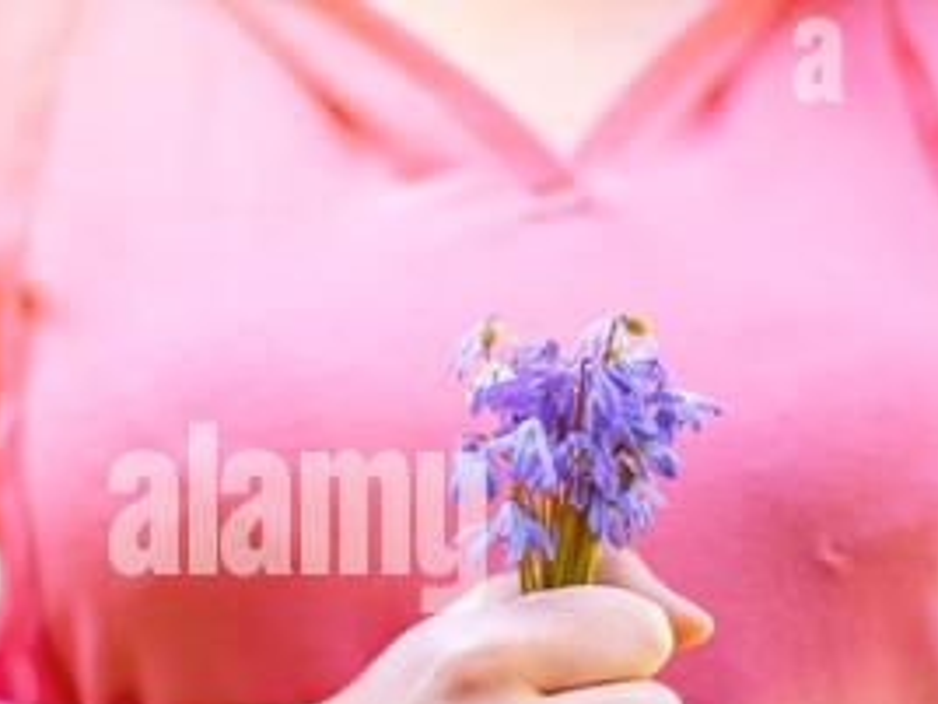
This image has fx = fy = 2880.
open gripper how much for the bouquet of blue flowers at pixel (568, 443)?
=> My estimate is 7 cm.
